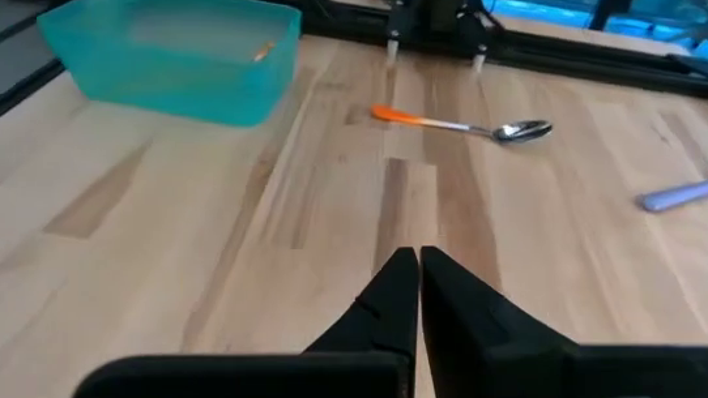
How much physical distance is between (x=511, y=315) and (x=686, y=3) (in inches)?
146.44

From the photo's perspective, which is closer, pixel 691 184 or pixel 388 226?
pixel 388 226

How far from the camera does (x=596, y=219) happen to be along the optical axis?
0.33m

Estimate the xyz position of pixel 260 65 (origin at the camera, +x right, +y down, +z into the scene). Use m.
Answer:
(-0.073, -0.105, 0.337)

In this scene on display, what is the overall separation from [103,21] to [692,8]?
361.3 centimetres

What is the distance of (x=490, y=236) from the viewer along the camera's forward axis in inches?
12.23

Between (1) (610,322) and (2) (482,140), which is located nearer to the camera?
(1) (610,322)

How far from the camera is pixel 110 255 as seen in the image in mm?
272

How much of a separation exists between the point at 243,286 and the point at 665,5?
3659 mm

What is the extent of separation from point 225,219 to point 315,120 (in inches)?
5.54

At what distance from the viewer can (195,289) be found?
0.26 metres

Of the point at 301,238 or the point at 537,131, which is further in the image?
the point at 537,131

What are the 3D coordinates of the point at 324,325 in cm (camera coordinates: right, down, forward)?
(-1.7, 7.4, 25.0)

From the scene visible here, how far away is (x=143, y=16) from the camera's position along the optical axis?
43.6 centimetres

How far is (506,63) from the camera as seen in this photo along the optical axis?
1.703 ft

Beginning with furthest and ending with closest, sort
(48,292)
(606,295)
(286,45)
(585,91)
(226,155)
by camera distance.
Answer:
(585,91), (286,45), (226,155), (606,295), (48,292)

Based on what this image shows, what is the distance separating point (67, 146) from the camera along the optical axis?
1.117 ft

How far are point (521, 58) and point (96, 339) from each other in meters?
0.52

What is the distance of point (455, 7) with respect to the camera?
490 millimetres

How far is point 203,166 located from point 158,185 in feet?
0.12

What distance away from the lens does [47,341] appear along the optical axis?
0.756 ft

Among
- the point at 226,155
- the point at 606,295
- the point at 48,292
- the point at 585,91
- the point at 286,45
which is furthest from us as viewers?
the point at 585,91

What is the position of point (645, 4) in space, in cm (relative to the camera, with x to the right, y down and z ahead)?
(207.9, -138.8, 284.7)
